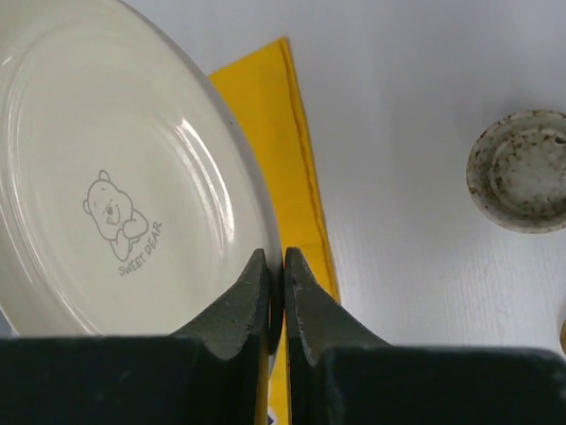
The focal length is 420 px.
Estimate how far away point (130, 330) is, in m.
0.204
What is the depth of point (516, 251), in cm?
28.0
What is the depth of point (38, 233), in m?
0.216
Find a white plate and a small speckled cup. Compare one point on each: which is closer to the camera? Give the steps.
White plate: at (114, 204), depth ≈ 18.9 cm
Small speckled cup: at (538, 163), depth ≈ 26.3 cm
Compare the depths: 18.9 < 26.3
Closer: white plate
